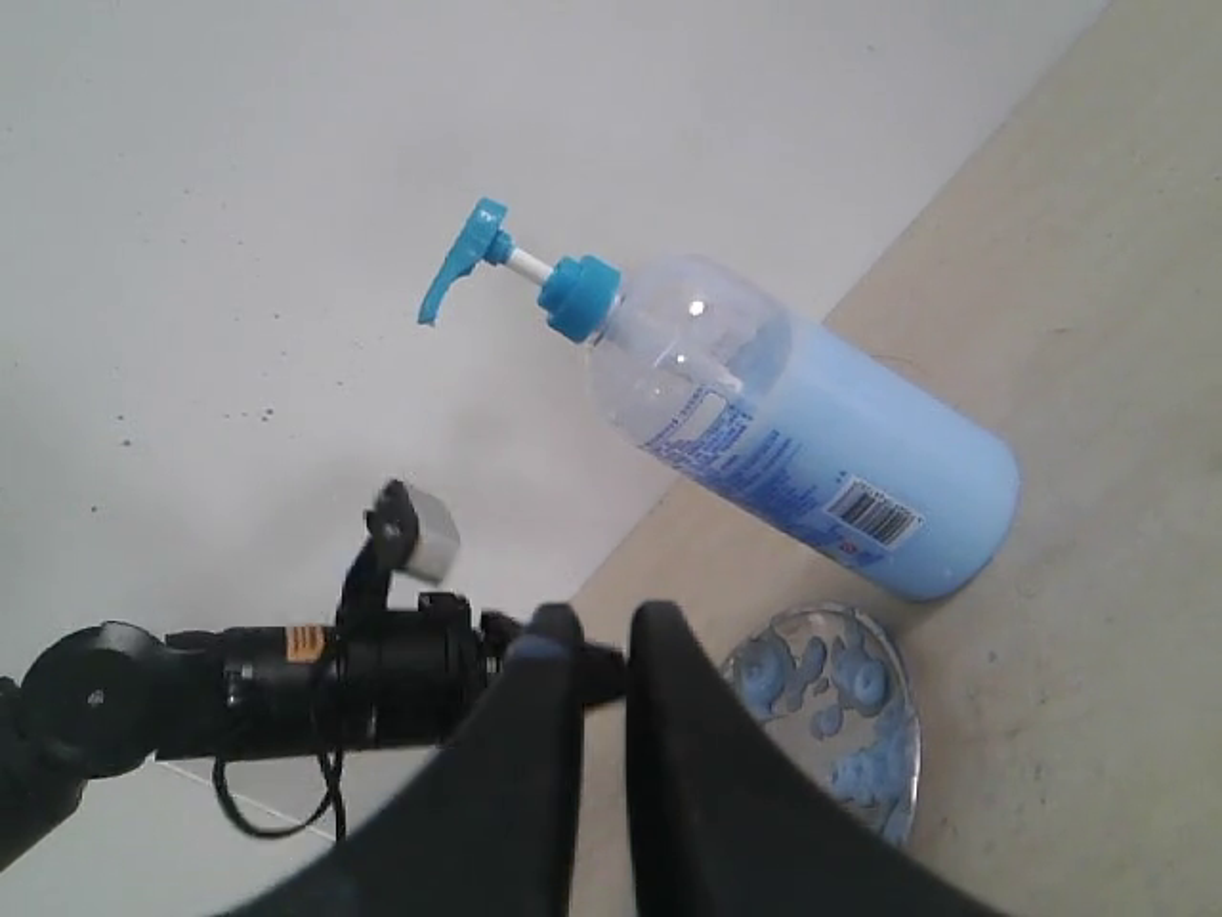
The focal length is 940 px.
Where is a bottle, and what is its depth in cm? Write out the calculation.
Pixel: (821, 440)
Edges: (460, 230), (1002, 544)
Size in the image = sqrt((1002 - 460)^2 + (544 - 230)^2) = 626 px
Real size ≈ 26.1 cm
Distance = focal length * real size / size in the image = 940 * 26.1 / 626 = 39.2 cm
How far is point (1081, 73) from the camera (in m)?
0.548
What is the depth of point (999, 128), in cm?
60.2
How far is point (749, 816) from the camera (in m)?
0.073
